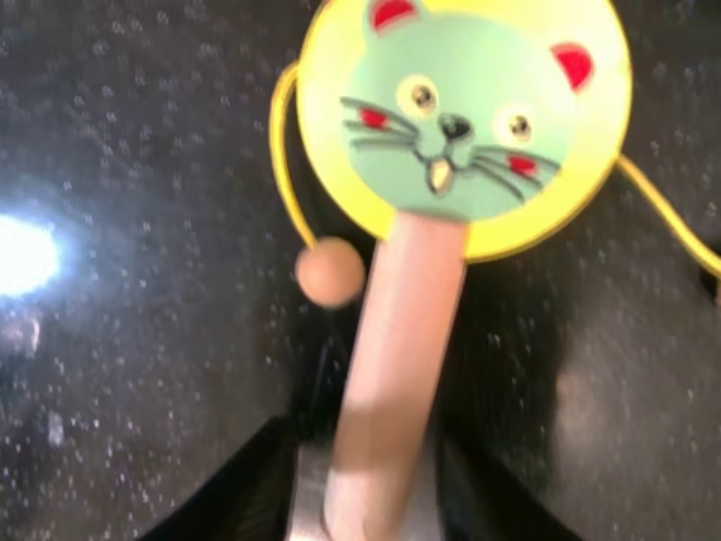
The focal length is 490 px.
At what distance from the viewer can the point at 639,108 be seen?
81mm

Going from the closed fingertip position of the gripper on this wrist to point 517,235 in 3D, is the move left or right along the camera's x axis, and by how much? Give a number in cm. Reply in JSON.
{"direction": "right", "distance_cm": 2.2}

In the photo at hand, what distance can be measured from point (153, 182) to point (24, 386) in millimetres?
56

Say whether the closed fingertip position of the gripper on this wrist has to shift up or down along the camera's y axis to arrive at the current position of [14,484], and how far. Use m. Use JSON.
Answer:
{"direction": "down", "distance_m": 0.018}

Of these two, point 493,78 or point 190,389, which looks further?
point 190,389

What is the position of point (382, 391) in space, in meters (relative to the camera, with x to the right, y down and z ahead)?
(0.003, 0.019, 0.078)

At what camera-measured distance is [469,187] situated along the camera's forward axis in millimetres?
74

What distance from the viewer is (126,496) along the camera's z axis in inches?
4.38

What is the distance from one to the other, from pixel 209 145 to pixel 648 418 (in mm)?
98

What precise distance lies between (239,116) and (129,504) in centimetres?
8.9

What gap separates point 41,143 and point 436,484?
0.09 meters

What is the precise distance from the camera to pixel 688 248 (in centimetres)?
8.4

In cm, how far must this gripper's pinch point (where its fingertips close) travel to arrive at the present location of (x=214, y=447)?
3.5

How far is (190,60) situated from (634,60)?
0.249 feet

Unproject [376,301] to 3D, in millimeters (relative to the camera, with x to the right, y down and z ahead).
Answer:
(3, 5, 79)

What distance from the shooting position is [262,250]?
0.310 ft

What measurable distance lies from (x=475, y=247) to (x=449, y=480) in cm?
3.6

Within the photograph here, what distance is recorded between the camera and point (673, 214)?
84 millimetres

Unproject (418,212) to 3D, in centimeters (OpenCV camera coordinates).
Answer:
(0.9, -0.9, 7.6)

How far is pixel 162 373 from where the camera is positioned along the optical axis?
0.10 meters

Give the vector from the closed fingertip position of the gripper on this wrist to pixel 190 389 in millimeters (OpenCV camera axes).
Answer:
(-38, -7, 4)

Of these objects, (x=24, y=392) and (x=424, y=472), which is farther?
(x=24, y=392)

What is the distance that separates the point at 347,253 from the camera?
0.09 metres

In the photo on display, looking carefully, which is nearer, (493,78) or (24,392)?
(493,78)

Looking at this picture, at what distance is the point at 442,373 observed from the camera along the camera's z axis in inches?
3.75
